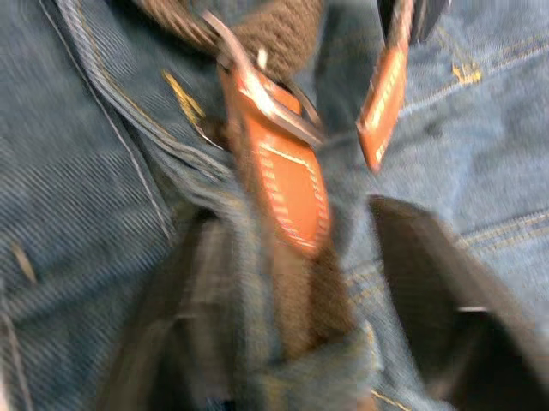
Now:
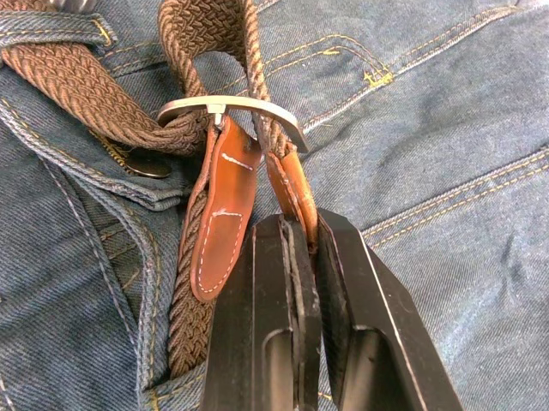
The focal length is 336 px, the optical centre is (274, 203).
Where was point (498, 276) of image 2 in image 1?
out of view
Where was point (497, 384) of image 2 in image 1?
out of view
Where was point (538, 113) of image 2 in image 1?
out of view
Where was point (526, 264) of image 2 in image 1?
out of view
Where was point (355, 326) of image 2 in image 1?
on the gripper
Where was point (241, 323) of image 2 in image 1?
on the gripper
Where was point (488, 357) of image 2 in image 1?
out of view
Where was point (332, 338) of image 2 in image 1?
on the gripper
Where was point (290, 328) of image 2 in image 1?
moved
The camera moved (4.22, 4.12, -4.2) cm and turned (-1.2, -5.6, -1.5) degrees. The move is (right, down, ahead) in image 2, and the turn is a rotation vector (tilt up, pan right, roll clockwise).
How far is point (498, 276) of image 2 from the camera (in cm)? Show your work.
Same point in image 1: out of view, so can't triangulate
Estimated depth ~ 16.3 cm
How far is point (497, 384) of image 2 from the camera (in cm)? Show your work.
Same point in image 1: out of view, so can't triangulate
Estimated depth ~ 14.9 cm
